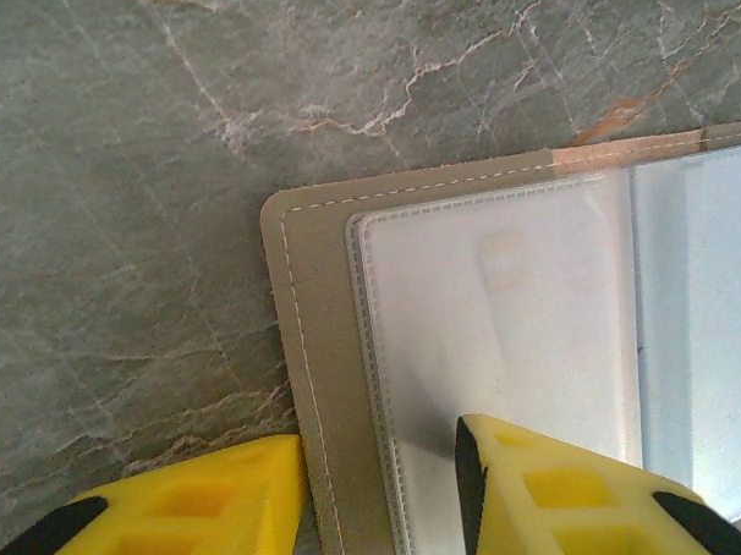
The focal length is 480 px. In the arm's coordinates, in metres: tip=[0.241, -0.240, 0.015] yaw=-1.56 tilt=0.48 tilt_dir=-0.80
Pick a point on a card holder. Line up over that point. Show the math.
Card holder: pixel (313, 335)
Going straight down, the gripper lands at: (371, 432)
Error right in the image ≈ -0.011 m
Error up in the image ≈ 0.021 m
Image right, in the arm's axes = (cos(yaw), sin(yaw)) = (cos(-1.56), sin(-1.56)) = (0.011, -1.000)
Image up, in the arm's axes = (-sin(yaw), cos(yaw)) = (1.000, 0.011)
Move = error right × image right + error up × image up = -0.011 × (0.011, -1.000) + 0.021 × (1.000, 0.011) = (0.021, 0.011) m
New position = tip + move = (0.241, -0.240) + (0.021, 0.011) = (0.262, -0.229) m
Length of the move = √(0.021² + 0.011²) = 0.024 m
Lined up before the move (within 0.02 m)? 0.024 ≥ 0.02, so no
